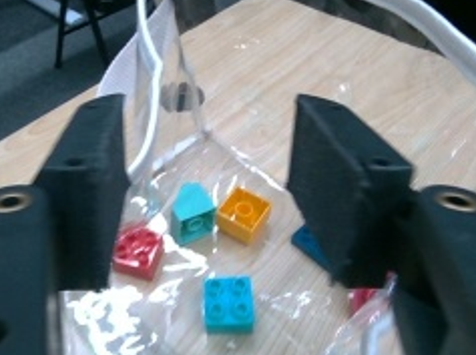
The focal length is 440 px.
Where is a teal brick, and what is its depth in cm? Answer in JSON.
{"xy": [193, 211], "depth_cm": 31.9}
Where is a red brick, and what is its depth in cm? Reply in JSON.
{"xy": [137, 253], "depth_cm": 31.0}
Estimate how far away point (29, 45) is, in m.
1.75
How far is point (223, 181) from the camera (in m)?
0.38
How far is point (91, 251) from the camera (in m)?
0.08
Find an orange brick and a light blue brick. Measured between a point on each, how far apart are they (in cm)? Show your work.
Orange brick: pixel (244, 213), depth ≈ 33.8 cm
Light blue brick: pixel (227, 299), depth ≈ 28.2 cm
Difference across the image ≈ 5.1 cm
Depth difference = 33.8 - 28.2 = 5.6 cm
Total distance = √(difference across the image² + depth difference²) = √(5.1² + 5.6²) = 7.6 cm
